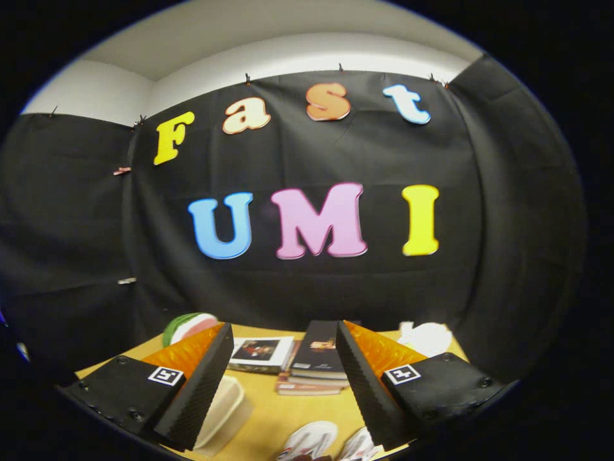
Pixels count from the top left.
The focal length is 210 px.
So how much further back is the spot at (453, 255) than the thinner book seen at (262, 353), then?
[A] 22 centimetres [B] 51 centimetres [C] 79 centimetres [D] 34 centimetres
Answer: [A]
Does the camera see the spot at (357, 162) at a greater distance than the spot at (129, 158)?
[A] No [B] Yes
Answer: [A]
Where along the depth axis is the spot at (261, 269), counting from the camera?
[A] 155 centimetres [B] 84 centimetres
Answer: [B]
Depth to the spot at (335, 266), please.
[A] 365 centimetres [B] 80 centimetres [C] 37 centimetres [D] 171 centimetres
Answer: [B]
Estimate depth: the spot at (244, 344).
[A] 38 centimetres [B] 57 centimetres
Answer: [B]
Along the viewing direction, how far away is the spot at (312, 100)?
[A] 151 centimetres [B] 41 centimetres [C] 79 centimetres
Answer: [C]
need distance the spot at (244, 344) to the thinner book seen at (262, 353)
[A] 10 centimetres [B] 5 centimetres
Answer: [A]
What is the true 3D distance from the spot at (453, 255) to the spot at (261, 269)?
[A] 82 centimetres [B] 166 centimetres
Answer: [A]
